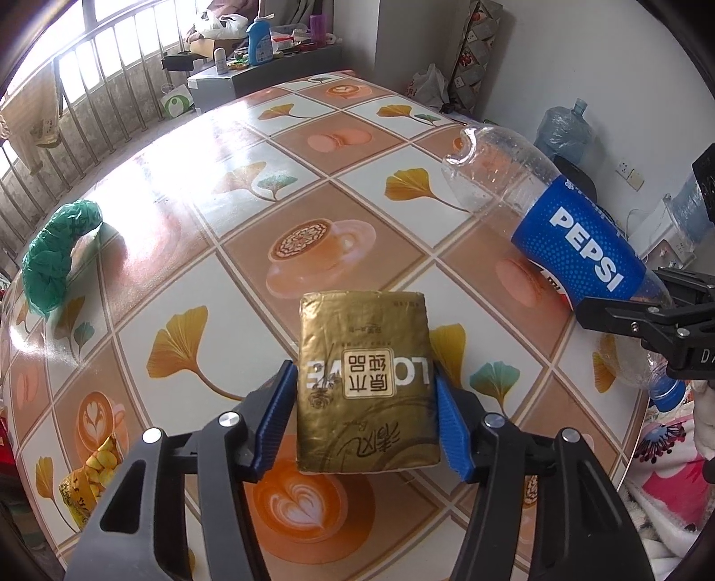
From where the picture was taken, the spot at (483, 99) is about 113 cm away.
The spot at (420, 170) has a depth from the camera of 21 cm.
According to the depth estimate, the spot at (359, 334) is 10 cm from the camera.
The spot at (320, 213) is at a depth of 18 cm.
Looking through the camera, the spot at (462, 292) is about 15 cm away.
